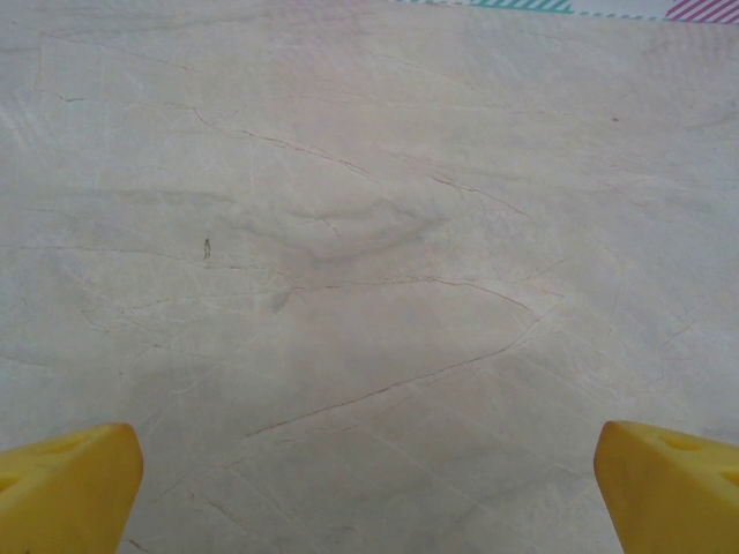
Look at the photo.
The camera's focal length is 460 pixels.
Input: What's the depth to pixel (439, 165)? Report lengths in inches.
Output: 9.2 in
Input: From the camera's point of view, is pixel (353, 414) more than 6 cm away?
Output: yes
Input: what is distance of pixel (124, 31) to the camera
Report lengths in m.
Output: 0.295 m
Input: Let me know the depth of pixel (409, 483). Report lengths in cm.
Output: 14.0 cm
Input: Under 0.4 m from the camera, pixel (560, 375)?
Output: yes
